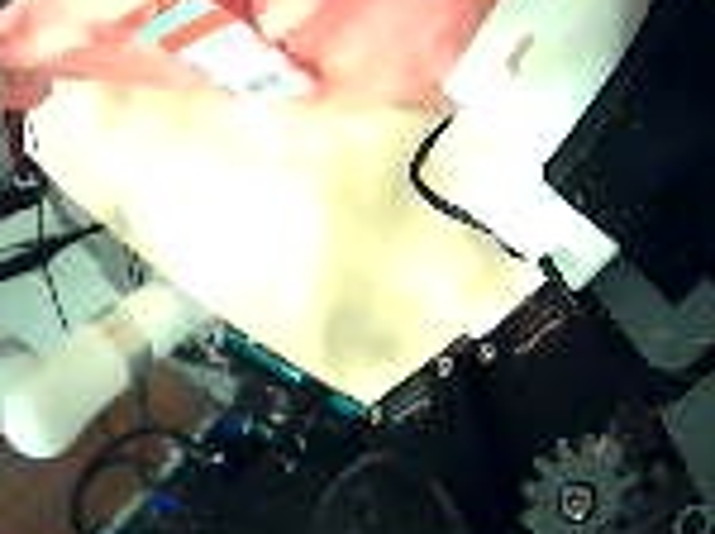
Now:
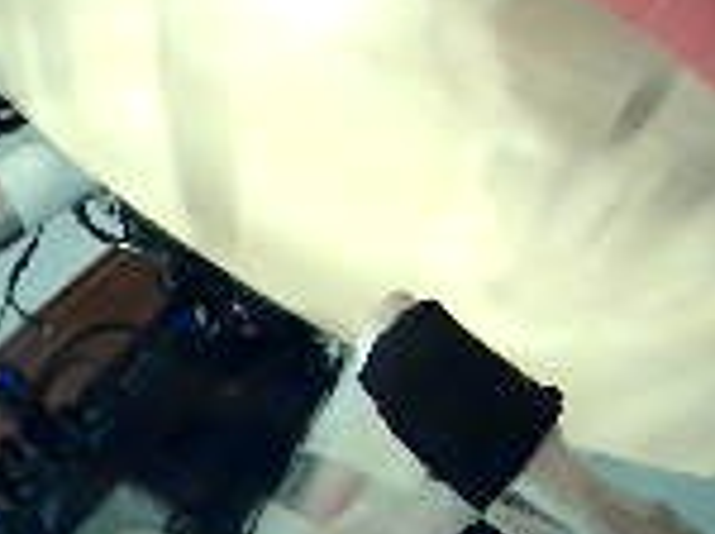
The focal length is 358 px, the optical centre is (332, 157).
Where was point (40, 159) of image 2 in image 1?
[177, 303]
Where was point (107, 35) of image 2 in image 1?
[332, 260]
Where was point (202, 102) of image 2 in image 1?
[412, 318]
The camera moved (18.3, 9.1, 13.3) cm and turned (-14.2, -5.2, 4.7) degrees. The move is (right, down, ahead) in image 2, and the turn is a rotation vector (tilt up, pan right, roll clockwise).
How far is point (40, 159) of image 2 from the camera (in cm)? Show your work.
Match in image 1: (177, 303)
Lens distortion: too large to triangulate
Depth: about 34.5 cm
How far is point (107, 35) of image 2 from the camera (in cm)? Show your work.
Match in image 1: (332, 260)
Lens distortion: too large to triangulate
Depth: about 20.5 cm
